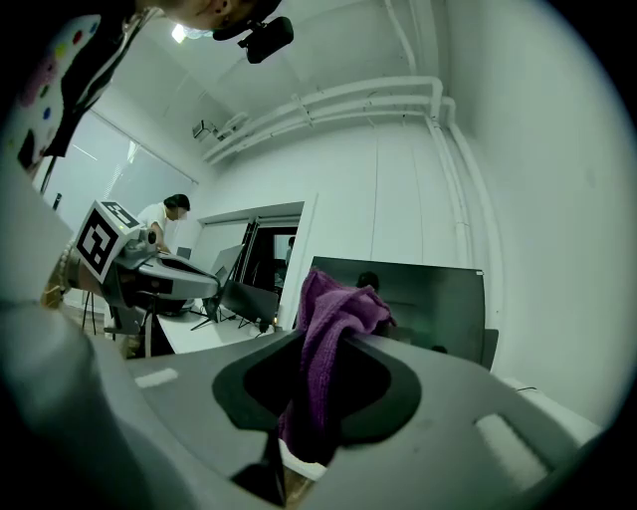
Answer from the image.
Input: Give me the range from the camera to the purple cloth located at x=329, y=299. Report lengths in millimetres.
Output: I'd estimate 100 mm.
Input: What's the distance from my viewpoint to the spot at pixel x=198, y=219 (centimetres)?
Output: I'd estimate 220.7 cm.
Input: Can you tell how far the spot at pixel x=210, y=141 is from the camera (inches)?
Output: It's about 79.1 in away.
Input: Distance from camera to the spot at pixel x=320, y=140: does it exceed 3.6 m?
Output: No
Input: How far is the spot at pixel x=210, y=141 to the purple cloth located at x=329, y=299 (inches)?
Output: Just about 134.1 in.
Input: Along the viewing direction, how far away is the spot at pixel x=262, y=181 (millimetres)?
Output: It's 1679 mm away.
